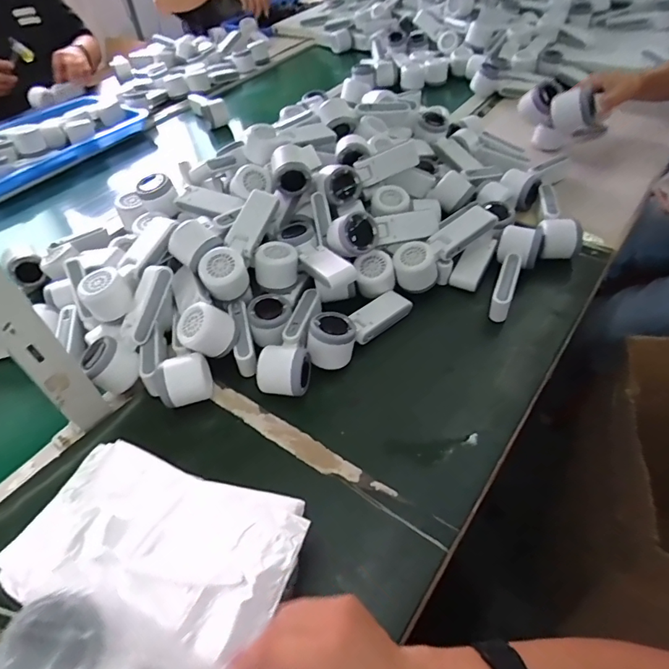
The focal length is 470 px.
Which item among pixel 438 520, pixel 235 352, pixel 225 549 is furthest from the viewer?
pixel 235 352

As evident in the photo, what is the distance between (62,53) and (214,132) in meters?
0.59

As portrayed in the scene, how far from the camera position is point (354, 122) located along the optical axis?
0.86 meters

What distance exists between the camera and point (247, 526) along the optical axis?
426mm

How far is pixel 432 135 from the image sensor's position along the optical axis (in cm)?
88.0

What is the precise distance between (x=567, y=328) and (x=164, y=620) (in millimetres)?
577

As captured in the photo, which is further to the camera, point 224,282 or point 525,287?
point 525,287

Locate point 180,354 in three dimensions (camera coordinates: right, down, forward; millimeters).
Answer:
(-192, 25, 592)

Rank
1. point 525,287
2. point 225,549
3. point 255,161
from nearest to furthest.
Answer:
point 225,549 → point 525,287 → point 255,161

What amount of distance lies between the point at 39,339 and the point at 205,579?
0.28m

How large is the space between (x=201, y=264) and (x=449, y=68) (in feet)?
3.06

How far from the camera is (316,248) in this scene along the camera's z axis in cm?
67.4

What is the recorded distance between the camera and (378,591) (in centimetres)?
43.5

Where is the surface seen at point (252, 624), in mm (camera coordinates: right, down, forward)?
(-66, 235, 383)

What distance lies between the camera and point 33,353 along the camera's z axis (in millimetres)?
468

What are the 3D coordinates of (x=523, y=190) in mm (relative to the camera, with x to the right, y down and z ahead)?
(310, -237, 779)

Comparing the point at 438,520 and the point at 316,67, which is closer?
the point at 438,520

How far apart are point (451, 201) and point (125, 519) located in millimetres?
642

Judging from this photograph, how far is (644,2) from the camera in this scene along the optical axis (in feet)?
3.81

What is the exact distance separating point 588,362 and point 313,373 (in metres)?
0.72

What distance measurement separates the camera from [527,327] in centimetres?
64.2

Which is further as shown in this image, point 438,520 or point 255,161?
point 255,161

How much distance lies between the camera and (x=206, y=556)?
1.336ft
